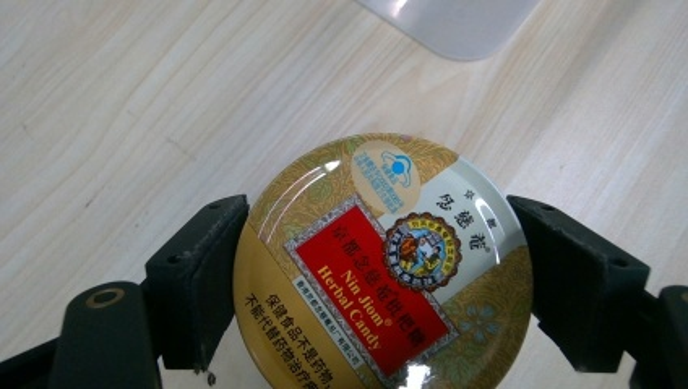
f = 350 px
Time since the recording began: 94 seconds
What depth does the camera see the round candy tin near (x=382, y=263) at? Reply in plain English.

Relative to the camera, the round candy tin near (x=382, y=263) sits at a depth of 7.4 cm.

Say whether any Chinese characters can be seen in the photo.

Yes, they can.

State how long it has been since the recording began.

It has been 94 seconds since the recording began.

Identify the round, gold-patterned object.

It is a tin of Nin Jiom Herbal Candy.

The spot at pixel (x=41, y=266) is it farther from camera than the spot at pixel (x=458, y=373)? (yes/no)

yes

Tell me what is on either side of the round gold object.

The black gripper fingers.

